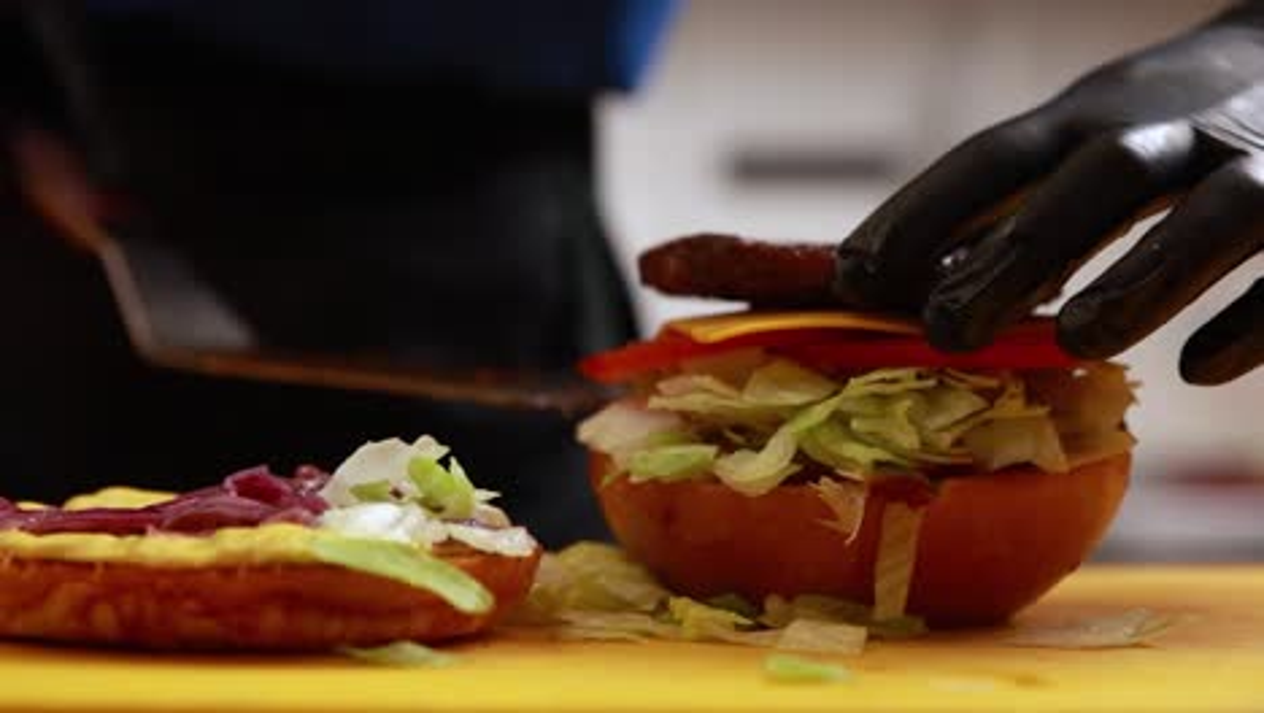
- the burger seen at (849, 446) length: 0.113 metres
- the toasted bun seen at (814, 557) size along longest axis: 0.099 metres
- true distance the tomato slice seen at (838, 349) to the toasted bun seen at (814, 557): 0.043 metres
